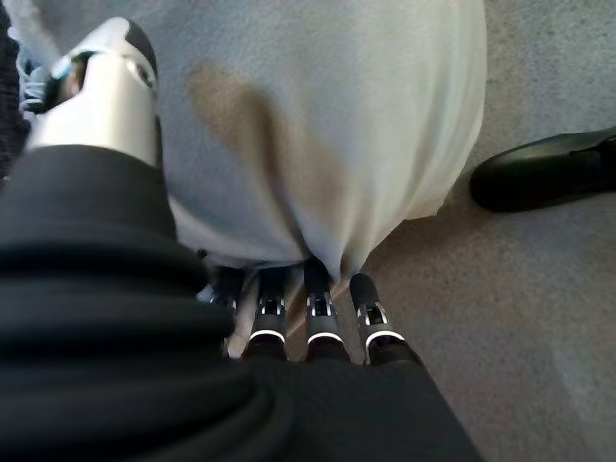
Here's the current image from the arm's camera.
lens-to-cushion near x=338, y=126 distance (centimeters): 12.2
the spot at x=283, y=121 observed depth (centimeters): 11.6
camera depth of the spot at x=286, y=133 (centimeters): 11.7
